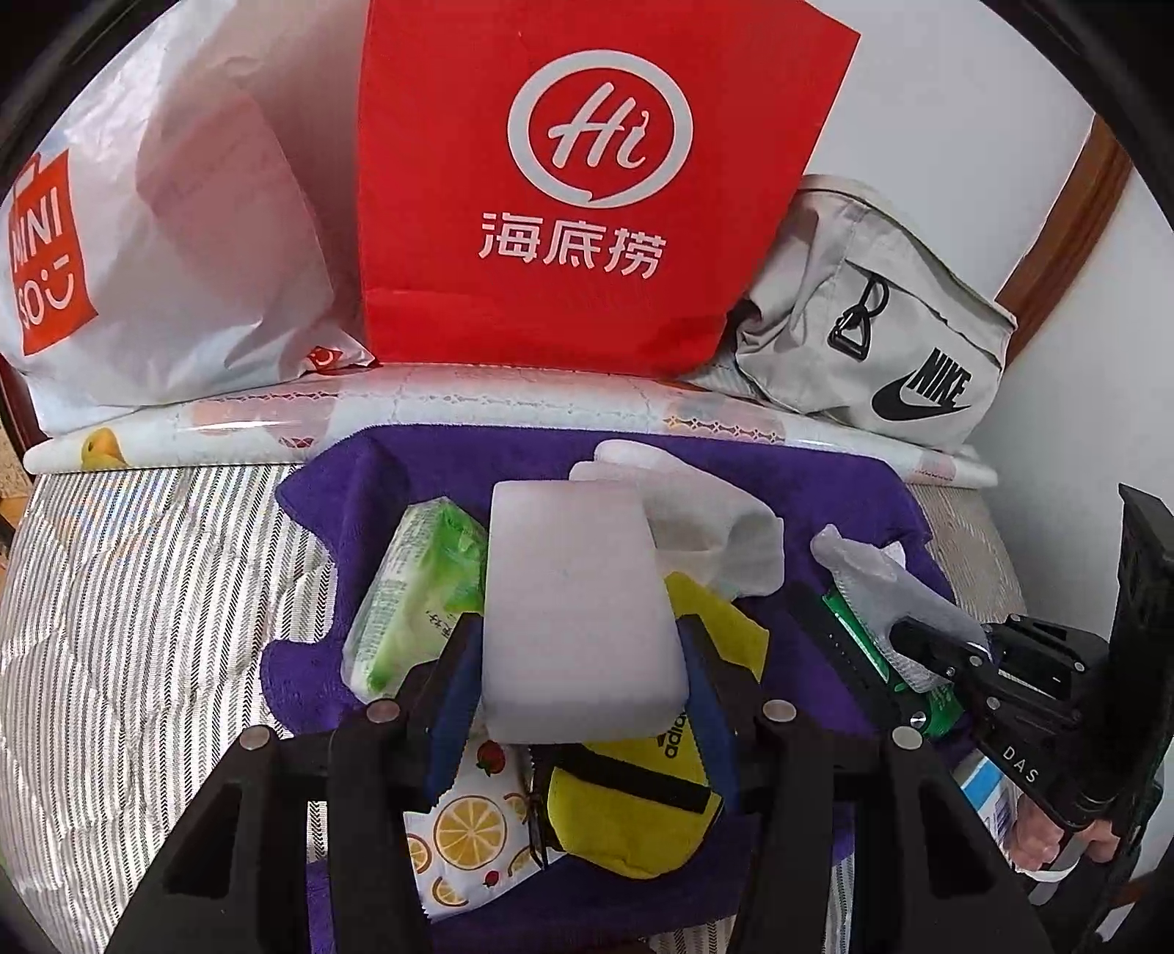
grip width for the white foam block ... 1.9 inches
point-to-point distance the green packet at pixel (430,577)–the purple cloth at pixel (352,494) ... 2.1 inches
estimated depth of the white foam block ... 4.1 inches
